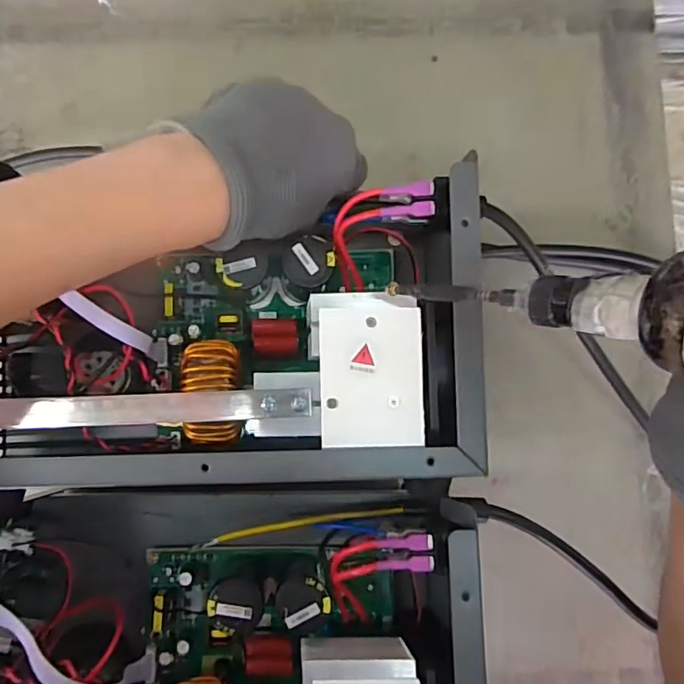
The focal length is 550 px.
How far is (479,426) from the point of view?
27.6 centimetres

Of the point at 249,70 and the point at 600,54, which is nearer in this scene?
the point at 249,70

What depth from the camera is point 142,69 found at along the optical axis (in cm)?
44.4

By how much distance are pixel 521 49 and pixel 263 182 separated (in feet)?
1.09

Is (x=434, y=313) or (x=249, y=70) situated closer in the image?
(x=434, y=313)

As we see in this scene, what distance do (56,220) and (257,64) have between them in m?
0.31

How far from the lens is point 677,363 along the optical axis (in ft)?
0.56

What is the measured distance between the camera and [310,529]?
0.31 m

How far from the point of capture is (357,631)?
0.32m

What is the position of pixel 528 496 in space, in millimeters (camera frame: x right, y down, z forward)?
(136, 119, 430)

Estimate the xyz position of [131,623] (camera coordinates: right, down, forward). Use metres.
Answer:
(-0.132, 0.175, 0.316)

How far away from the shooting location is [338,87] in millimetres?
462

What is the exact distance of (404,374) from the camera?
0.922 feet

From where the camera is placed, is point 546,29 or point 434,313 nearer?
point 434,313

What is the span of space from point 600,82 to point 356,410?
0.39m

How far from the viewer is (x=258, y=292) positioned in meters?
0.34

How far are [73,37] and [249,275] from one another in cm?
31.3

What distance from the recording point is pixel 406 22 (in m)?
0.47

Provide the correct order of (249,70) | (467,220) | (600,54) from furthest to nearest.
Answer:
(600,54) > (249,70) > (467,220)

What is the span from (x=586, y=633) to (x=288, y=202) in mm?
378

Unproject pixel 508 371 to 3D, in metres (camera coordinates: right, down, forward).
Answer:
(0.121, 0.024, 0.433)

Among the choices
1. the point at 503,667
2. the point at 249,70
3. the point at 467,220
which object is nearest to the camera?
the point at 467,220

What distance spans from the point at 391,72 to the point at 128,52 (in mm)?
218
